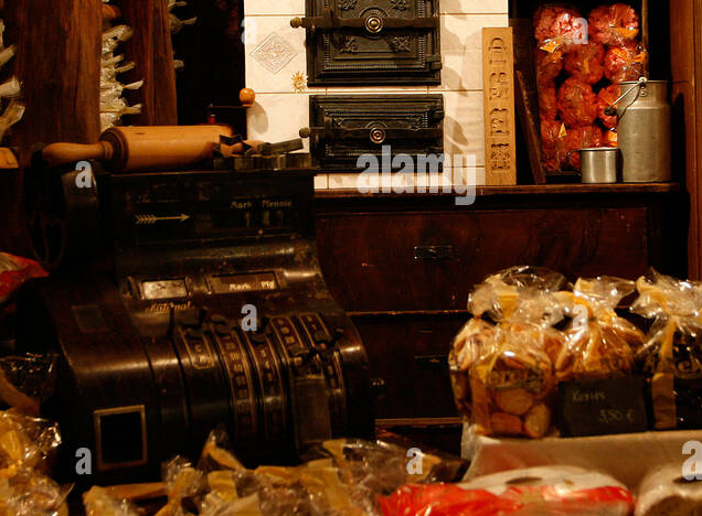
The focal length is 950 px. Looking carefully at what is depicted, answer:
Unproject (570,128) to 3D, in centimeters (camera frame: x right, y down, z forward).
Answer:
(89, -53, 378)

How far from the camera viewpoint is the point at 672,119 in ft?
12.0

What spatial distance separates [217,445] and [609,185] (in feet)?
7.10

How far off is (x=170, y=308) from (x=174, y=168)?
33 centimetres

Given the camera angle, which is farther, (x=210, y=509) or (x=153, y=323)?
(x=153, y=323)

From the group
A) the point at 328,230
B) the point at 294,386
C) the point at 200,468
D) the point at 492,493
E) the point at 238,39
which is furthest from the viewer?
the point at 238,39

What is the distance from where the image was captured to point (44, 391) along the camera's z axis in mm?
1810

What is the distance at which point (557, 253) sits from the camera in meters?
3.31

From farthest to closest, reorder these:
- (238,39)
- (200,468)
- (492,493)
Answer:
(238,39) → (200,468) → (492,493)

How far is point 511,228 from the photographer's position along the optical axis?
3.31m

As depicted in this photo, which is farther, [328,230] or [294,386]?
[328,230]

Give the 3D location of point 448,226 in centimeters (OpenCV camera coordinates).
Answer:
(34, -11, 331)

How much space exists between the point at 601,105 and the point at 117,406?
2.68 metres

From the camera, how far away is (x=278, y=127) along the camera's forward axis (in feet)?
11.7

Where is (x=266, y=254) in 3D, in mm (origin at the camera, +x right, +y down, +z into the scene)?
(-179, -9, 2045)

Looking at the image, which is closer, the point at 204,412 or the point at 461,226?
the point at 204,412

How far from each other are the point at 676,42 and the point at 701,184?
64 cm

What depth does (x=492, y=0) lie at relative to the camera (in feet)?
11.6

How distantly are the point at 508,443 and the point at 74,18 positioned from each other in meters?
1.72

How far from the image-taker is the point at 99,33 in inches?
99.4

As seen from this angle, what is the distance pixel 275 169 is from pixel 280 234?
143 mm

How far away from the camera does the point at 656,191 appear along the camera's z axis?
3319 mm

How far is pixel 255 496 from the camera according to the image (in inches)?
46.1
